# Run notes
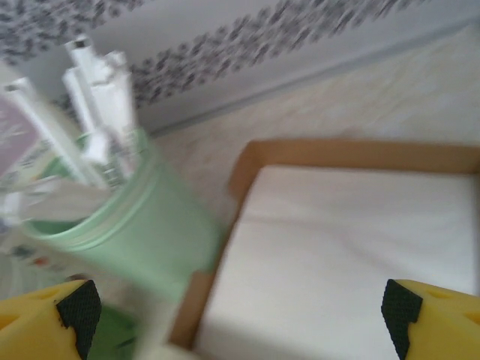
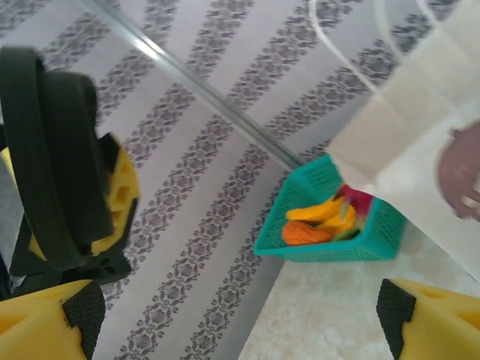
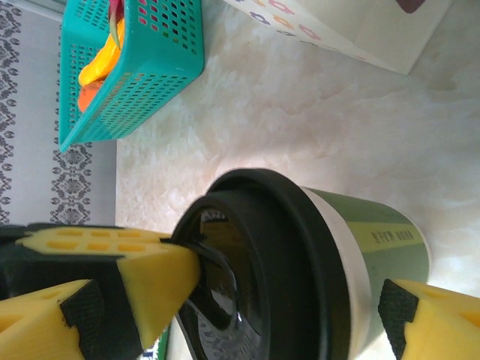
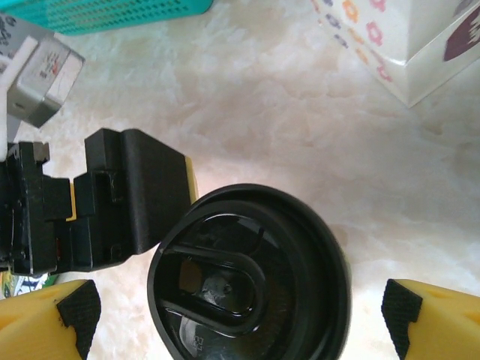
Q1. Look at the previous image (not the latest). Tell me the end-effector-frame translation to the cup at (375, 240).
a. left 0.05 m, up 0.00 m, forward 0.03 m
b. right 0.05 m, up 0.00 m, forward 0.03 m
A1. b.

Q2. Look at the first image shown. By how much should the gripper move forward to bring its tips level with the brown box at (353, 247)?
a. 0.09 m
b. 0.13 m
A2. b.

